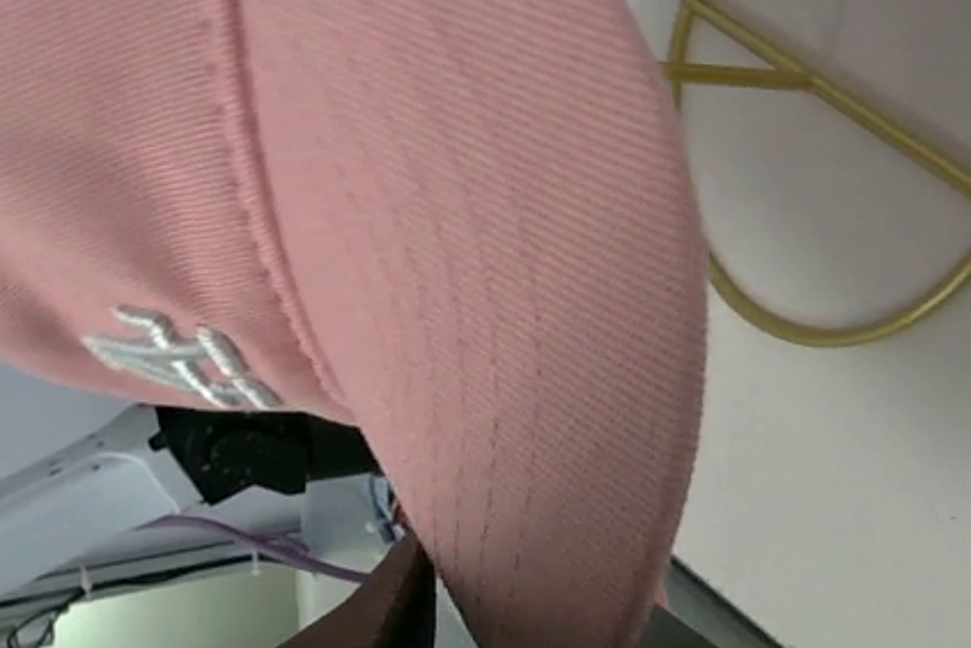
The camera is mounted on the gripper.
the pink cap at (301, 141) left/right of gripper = left
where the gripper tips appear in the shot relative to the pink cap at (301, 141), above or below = below
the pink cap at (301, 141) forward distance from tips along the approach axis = 12 mm
